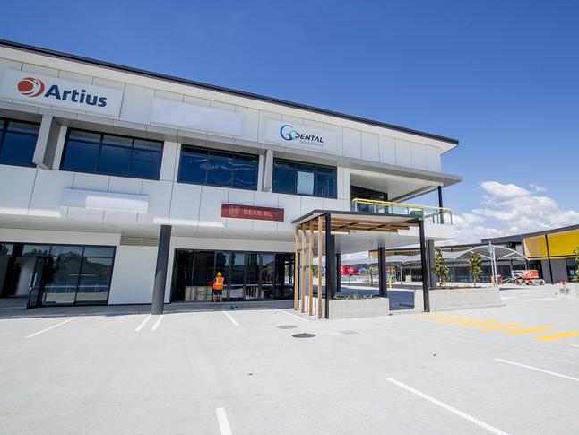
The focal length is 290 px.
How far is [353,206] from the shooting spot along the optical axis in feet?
55.7

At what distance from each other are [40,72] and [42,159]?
4.66m

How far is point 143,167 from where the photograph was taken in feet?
47.7

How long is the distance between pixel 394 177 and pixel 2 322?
69.9ft

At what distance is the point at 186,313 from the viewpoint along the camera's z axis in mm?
14361

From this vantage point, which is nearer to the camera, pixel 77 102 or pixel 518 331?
pixel 518 331

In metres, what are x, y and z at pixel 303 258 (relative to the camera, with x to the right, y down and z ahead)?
(0.73, 2.15, 15.14)

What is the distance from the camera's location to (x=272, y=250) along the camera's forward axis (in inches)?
768

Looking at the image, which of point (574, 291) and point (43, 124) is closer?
point (43, 124)

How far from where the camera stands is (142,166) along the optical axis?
14.5m

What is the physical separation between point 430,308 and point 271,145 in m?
12.2

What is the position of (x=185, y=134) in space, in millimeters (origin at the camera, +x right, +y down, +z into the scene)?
(-5232, -4180, 14585)

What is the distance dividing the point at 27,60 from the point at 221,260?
535 inches

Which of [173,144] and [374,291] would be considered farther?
[374,291]

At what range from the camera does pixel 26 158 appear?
42.7 feet

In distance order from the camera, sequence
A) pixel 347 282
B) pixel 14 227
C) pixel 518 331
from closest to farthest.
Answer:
pixel 518 331 < pixel 14 227 < pixel 347 282

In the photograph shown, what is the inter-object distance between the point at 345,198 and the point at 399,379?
517 inches

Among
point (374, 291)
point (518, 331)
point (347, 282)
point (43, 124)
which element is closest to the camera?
point (518, 331)

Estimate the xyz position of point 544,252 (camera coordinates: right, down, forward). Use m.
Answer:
(36.62, 5.01, 41.59)

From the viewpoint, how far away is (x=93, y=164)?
45.2 feet

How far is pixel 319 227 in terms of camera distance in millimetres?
13183

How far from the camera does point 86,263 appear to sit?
54.7ft

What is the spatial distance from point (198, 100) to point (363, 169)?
1055 cm
